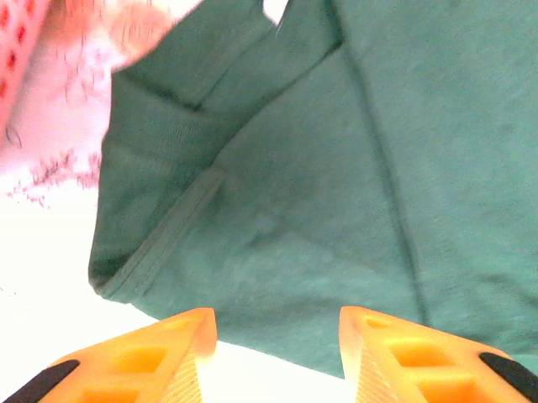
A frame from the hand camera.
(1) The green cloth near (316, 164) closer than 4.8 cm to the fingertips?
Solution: No
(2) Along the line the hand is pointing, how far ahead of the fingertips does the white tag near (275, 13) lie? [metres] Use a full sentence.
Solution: Projected onto the approach axis, the distance from the fingertips to the white tag near (275, 13) comes to 0.107 m.
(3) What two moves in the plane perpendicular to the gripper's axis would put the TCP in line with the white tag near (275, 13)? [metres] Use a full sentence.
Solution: To center the white tag near (275, 13) on the tool axis, the gripper moves 0.001 m left and 0.085 m up.
